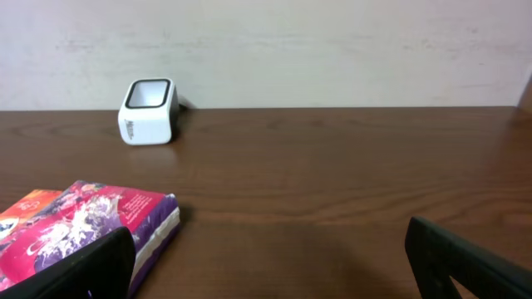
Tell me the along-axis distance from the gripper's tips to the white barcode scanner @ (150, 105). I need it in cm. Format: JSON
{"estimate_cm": 38.9}
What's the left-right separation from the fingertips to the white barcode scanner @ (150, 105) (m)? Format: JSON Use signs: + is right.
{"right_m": -0.201}
